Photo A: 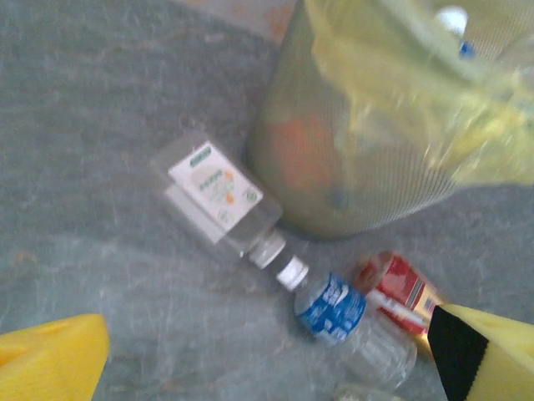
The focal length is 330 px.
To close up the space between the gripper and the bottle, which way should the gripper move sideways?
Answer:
right
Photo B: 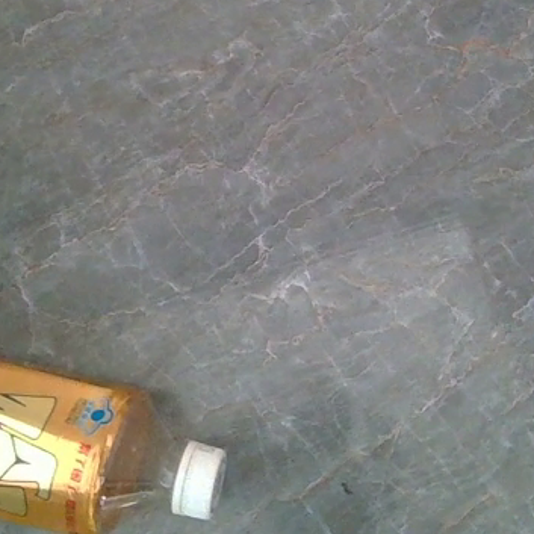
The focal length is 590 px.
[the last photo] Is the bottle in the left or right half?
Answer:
left
